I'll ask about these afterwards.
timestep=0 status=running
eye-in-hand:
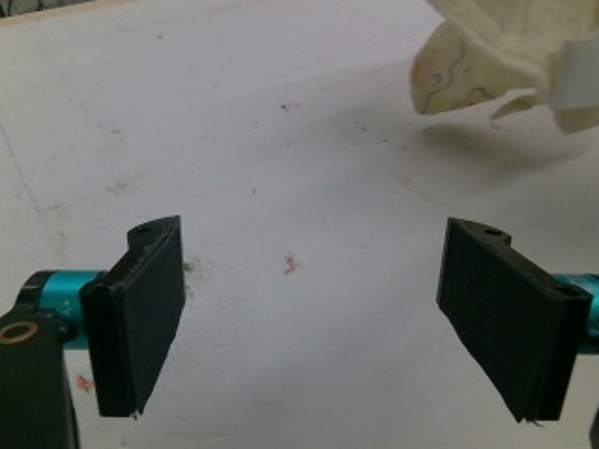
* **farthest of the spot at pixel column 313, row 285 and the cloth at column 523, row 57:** the cloth at column 523, row 57
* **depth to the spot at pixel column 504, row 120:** 298 millimeters
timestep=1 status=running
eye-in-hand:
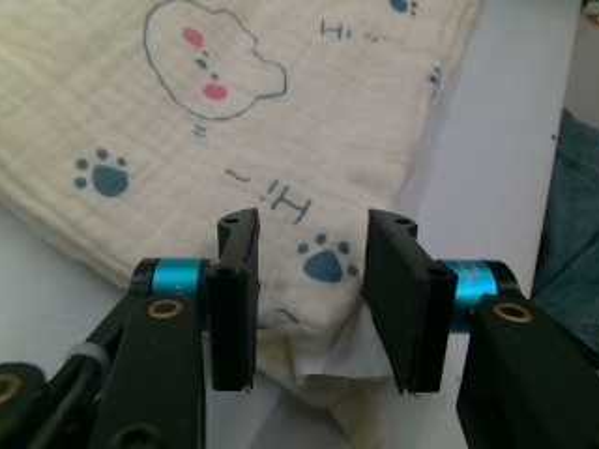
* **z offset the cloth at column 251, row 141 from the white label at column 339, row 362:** 39 millimeters
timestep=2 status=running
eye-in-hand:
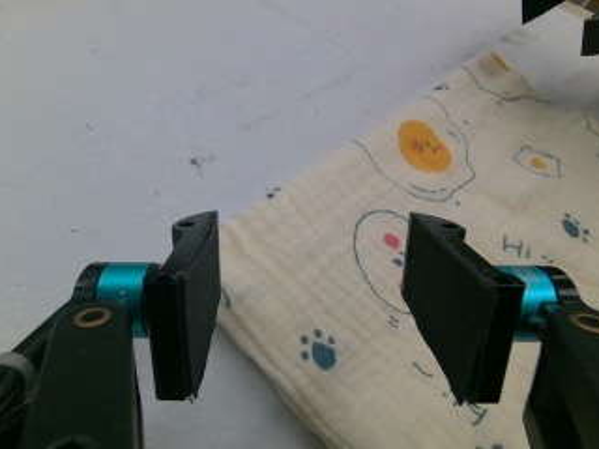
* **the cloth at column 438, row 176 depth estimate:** 237 millimeters
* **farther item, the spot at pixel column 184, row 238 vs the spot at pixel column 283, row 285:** the spot at pixel column 283, row 285
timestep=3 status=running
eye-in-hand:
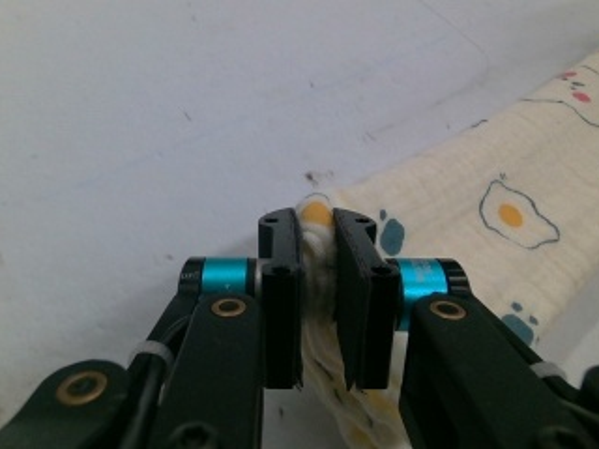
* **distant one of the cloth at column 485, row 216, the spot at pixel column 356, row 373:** the cloth at column 485, row 216
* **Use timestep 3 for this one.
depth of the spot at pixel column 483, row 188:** 169 millimeters
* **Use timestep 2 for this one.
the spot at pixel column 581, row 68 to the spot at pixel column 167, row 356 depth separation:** 307 millimeters
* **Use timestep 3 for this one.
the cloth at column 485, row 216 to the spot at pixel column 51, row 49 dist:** 193 millimeters
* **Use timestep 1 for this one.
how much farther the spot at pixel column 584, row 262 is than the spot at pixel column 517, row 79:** 68 millimeters
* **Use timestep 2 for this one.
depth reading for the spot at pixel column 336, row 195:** 208 millimeters
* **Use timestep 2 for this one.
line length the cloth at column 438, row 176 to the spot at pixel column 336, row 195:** 68 millimeters
